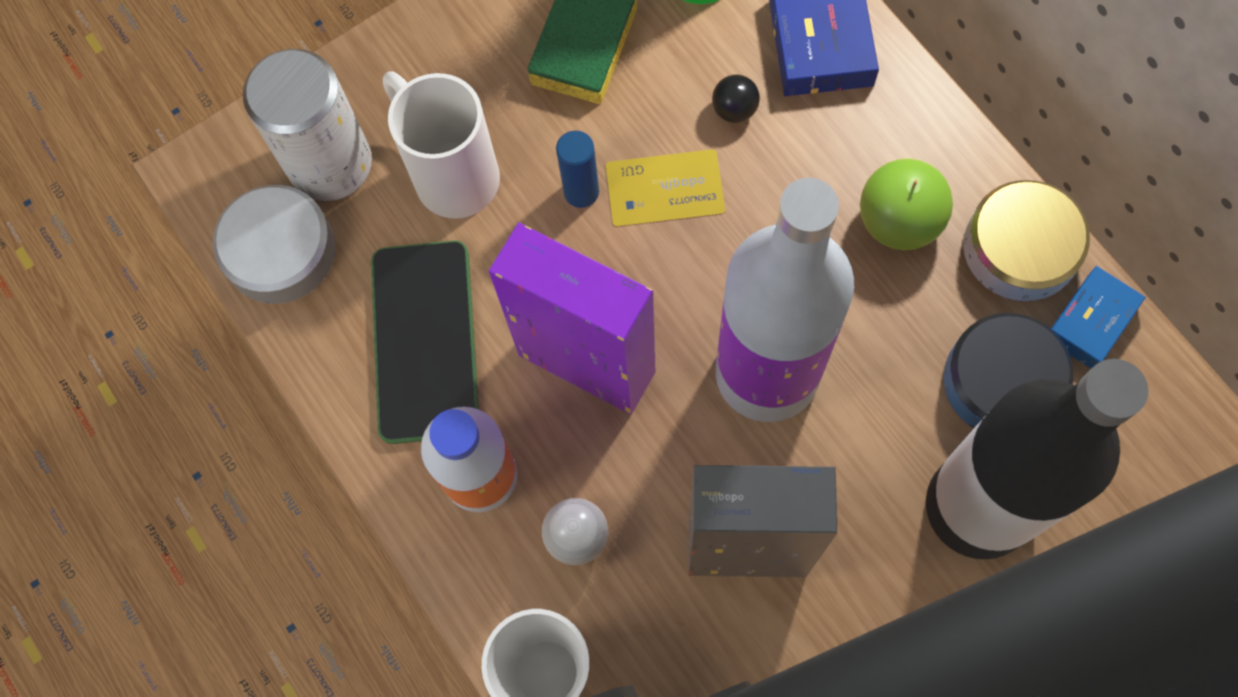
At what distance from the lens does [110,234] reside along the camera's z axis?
1.806 m

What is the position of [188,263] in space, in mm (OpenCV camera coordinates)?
(-576, -114, 1790)

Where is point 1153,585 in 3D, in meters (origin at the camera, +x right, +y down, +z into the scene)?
(0.160, 0.071, 0.401)

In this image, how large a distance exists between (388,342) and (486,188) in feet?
0.447

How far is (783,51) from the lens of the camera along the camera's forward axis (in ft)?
3.357

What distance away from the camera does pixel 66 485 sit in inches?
67.05

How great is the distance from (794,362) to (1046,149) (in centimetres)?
50.0

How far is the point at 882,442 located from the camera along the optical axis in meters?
0.956

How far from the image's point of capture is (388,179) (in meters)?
1.032

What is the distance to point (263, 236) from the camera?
0.983 m

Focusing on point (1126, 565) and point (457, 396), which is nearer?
point (1126, 565)

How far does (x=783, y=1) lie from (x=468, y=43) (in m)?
0.251

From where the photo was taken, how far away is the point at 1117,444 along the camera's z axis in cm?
74.6

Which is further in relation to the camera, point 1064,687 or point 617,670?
point 617,670

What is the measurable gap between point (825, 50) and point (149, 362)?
1089mm

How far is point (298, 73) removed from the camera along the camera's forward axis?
924 millimetres

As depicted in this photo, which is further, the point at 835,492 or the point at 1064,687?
the point at 835,492

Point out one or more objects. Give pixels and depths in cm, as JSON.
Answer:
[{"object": "can", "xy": [308, 123], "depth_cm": 91.5}]
